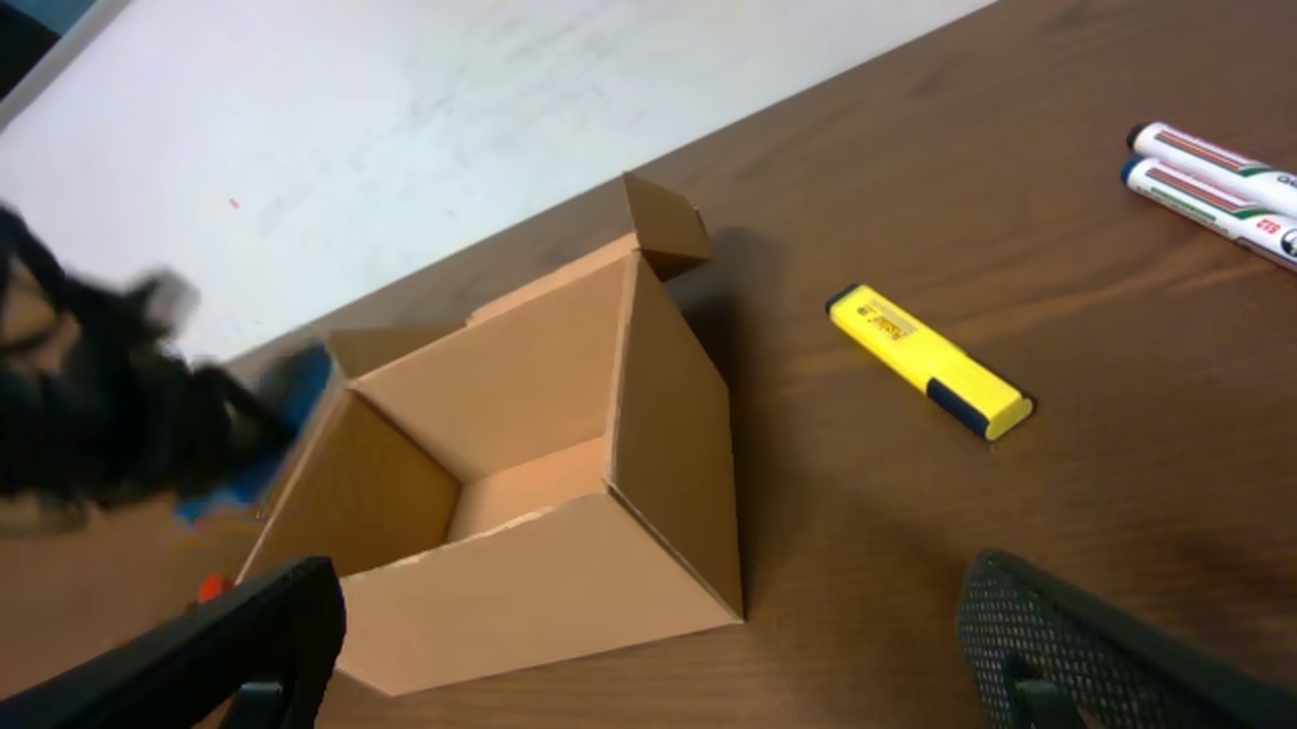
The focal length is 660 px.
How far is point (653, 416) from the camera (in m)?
0.248
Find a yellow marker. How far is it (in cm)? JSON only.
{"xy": [961, 385], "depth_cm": 26.0}
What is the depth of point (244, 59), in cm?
61.2
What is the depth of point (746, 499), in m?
0.297
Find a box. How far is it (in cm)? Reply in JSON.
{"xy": [507, 489], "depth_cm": 39.4}
